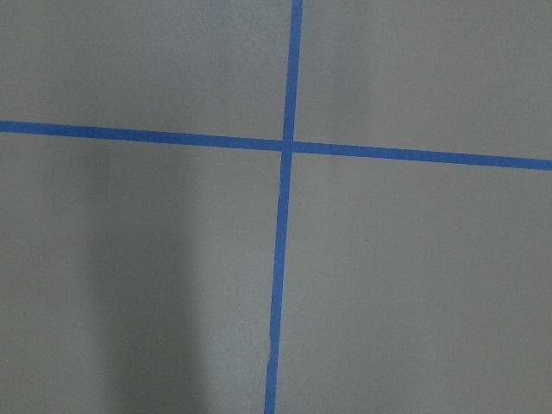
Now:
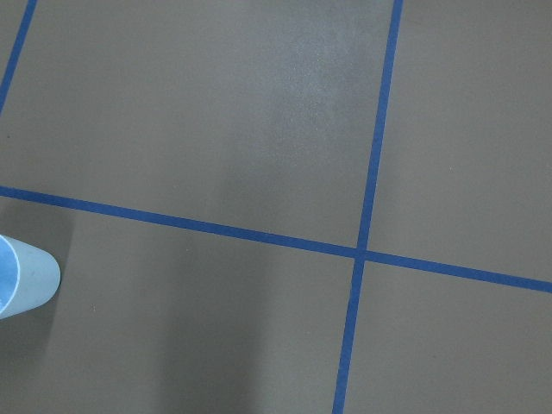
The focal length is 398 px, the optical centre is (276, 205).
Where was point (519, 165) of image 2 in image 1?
[449, 33]
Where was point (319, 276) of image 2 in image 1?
[246, 174]
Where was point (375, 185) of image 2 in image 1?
[297, 68]
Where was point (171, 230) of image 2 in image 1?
[75, 141]
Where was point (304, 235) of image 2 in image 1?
[226, 132]
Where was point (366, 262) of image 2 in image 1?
[293, 154]
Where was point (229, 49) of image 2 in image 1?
out of view
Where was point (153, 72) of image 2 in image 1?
out of view
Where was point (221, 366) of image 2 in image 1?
[154, 277]
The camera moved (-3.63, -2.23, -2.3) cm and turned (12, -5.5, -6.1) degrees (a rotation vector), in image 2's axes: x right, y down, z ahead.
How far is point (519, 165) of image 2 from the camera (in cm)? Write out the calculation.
Same point in image 1: (449, 33)
Lens distortion: small
Without the rotation = (449, 33) rotated by (-12, 5.5, 6.1) degrees = (497, 140)
Parallax in y = 140 - 165 = -25 px
Pixels from centre = 140 - 205 = -65 px
Depth = (focal length · move down - pixels from centre · move ahead) / parallax = (398 · (-2.23) - (-65) · (-2.3)) / (-25) = (-887.54 - 149.5) / (-25) = -1037.04 / (-25) = 41.5 cm
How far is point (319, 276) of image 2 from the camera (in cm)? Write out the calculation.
Same point in image 1: (246, 174)
Lens distortion: small
Without the rotation = (246, 174) rotated by (-12, 5.5, 6.1) degrees = (283, 257)
Parallax in x = 283 - 319 = -36 px
Pixels from centre = 283 - 276 = 7 px
Depth = (focal length · move right - pixels from centre · move ahead) / parallax = (398 · (-3.63) - 7 · (-2.3)) / (-36) = (-1444.74 - (-16.1)) / (-36) = -1428.64 / (-36) = 39.7 cm
